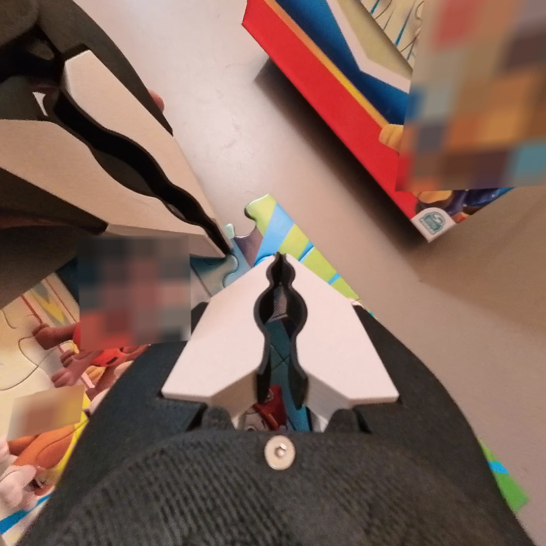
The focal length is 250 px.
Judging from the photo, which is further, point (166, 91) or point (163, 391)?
point (166, 91)

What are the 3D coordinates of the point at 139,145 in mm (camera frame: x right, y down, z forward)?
(-59, -56, 115)

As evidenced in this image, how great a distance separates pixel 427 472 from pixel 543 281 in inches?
6.66

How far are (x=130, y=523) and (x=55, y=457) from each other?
0.507 feet

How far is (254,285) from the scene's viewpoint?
0.104 metres

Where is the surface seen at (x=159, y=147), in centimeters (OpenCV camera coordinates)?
(-5.3, -5.9, 12.2)

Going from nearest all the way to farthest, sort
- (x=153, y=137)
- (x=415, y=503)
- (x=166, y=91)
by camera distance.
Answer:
1. (x=415, y=503)
2. (x=153, y=137)
3. (x=166, y=91)

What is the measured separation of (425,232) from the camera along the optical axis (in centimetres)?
13.1

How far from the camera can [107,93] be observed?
10.8 cm

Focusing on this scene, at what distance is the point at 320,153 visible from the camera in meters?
0.170

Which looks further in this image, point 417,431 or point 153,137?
point 153,137

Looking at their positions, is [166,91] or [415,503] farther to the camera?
[166,91]

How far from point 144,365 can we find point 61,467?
0.134 meters

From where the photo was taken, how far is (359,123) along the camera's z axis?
0.443 ft

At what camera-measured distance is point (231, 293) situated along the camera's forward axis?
0.101 m

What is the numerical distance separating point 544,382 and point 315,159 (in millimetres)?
188

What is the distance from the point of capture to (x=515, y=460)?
12.8 cm

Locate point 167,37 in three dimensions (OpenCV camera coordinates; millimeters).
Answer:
(-79, -177, 196)

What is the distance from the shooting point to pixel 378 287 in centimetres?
15.1

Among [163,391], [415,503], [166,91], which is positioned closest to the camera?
[415,503]

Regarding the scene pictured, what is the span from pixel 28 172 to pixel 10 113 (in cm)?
2.6

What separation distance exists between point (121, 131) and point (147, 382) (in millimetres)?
104

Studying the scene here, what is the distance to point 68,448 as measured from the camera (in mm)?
143
